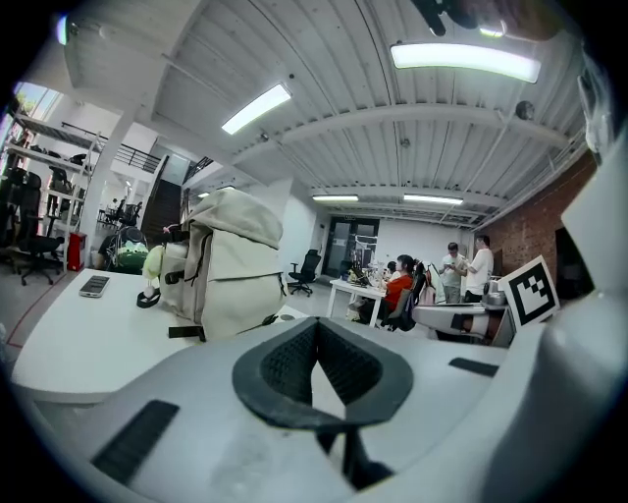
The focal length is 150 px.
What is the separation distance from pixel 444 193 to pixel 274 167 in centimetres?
390.4

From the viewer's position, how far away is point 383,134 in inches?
67.71

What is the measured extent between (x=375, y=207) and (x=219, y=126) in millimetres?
4361

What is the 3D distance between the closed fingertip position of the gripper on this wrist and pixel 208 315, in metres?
0.266

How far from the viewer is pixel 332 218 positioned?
5.307 meters

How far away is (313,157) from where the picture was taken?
2689 mm

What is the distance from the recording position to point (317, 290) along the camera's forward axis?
4071 millimetres

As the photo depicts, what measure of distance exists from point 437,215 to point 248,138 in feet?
16.483

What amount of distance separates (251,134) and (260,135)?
68.6 centimetres

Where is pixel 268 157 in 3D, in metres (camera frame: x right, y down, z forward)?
(-1.018, -1.982, 2.855)

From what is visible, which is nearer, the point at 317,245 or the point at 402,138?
the point at 402,138

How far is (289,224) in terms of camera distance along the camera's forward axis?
371.3 centimetres

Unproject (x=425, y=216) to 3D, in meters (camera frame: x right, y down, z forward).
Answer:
(3.212, -0.934, 3.696)

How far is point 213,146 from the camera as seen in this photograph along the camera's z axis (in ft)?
7.994

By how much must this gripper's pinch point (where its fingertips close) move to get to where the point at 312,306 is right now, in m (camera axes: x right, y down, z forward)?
(-0.060, 1.075, 2.685)

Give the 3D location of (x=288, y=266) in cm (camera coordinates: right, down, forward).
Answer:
(-69.5, 48.1, 387.3)

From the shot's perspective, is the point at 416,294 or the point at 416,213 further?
the point at 416,213

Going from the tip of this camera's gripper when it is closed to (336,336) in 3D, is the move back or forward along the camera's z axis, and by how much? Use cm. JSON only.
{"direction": "back", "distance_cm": 2.6}

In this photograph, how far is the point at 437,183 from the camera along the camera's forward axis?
7.863 feet

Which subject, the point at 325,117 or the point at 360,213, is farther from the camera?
the point at 360,213

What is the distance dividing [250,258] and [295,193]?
3.688m

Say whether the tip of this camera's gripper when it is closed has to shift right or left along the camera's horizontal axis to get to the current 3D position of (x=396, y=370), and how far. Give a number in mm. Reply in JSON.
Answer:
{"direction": "right", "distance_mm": 26}

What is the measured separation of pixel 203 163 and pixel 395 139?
532.6 cm

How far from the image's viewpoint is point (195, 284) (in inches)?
12.23

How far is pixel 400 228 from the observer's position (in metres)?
4.233

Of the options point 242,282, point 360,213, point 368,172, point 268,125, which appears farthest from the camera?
point 360,213

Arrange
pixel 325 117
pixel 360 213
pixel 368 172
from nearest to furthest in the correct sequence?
pixel 325 117, pixel 368 172, pixel 360 213
